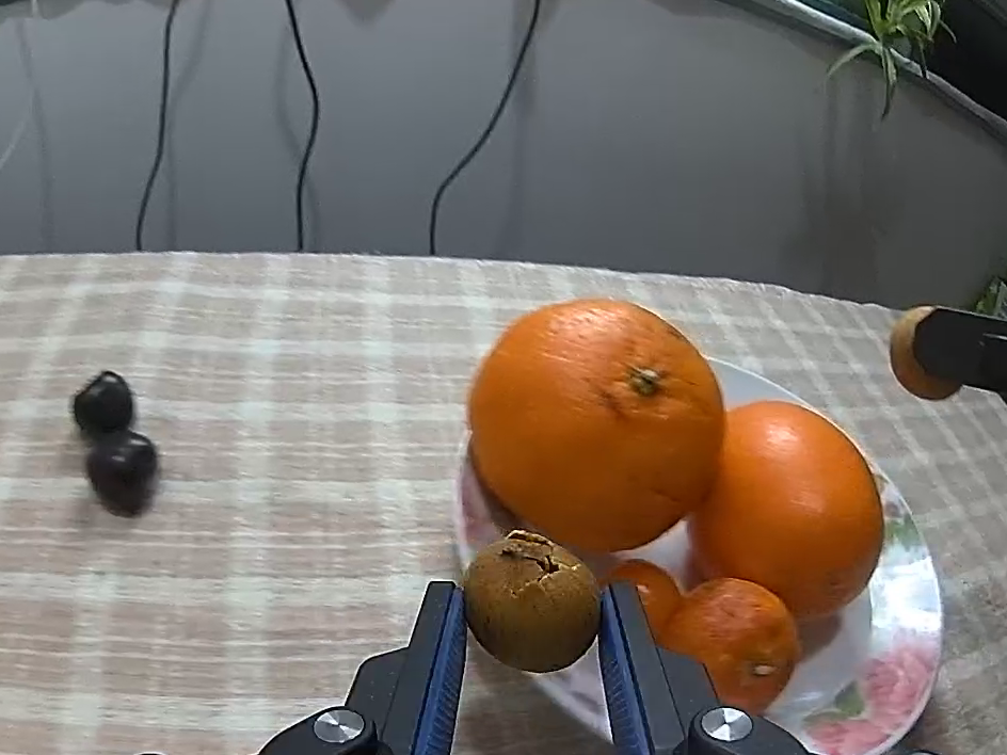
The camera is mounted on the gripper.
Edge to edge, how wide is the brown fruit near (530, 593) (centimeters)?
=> I'd put it at 2.6 centimeters.
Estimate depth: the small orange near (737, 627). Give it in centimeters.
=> Roughly 16.0 centimeters.
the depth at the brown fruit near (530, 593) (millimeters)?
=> The camera is 113 millimeters from the brown fruit near (530, 593).
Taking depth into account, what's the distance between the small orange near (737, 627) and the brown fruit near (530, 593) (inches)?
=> My estimate is 2.9 inches.
